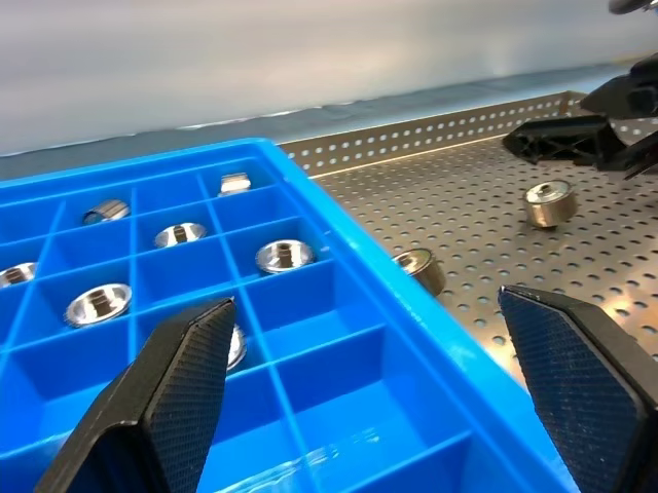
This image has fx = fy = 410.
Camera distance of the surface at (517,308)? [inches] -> That's 3.8 in.
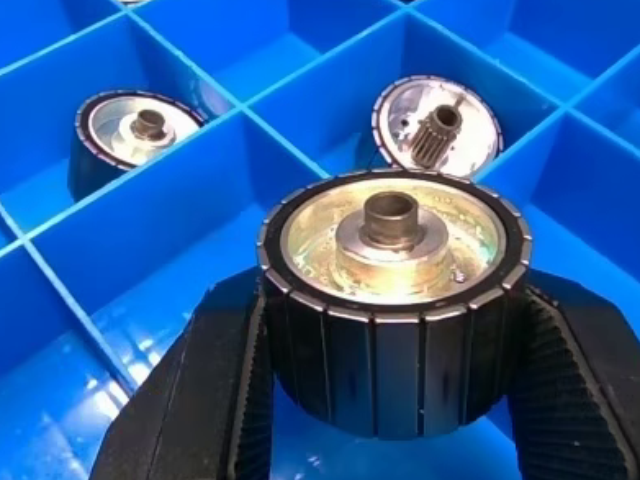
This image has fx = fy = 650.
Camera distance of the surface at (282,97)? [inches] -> That's 6.2 in.
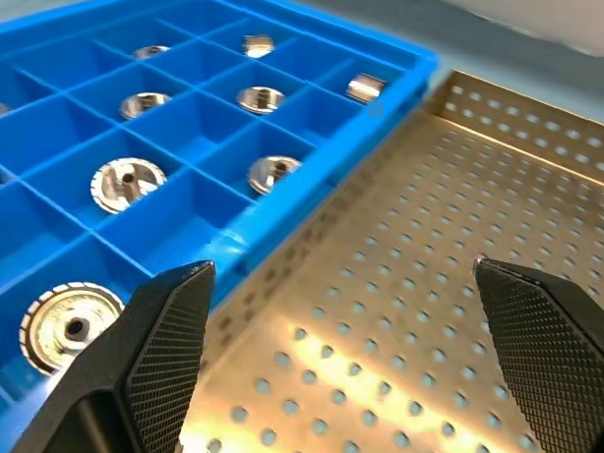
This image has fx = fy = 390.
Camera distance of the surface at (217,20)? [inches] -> That's 13.5 in.
